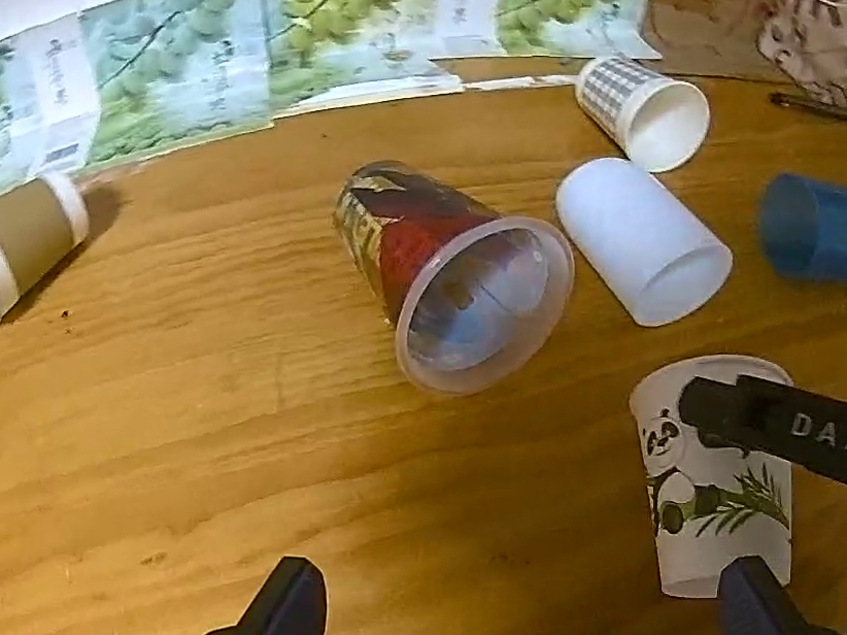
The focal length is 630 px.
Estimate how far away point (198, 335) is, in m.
0.304
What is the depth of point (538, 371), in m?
0.316
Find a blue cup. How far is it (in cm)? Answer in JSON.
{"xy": [819, 231], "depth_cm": 33.6}
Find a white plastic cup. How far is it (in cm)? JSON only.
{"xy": [653, 114], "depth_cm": 40.6}
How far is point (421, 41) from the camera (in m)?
0.505
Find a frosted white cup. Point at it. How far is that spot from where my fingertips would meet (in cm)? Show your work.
Where the fingertips would meet: pixel (513, 566), depth ≈ 13.1 cm
Frosted white cup: pixel (658, 259), depth ≈ 30.0 cm
Forward = object depth − fingertip depth = 30.0 − 13.1 = 16.9 cm
Right of the fingertips ≈ 7.1 cm
Down from the fingertips ≈ -10.5 cm
Total distance = √(forward² + right² + down²) = √(16.9² + 7.1² + (-10.5)²) = 21.1 cm
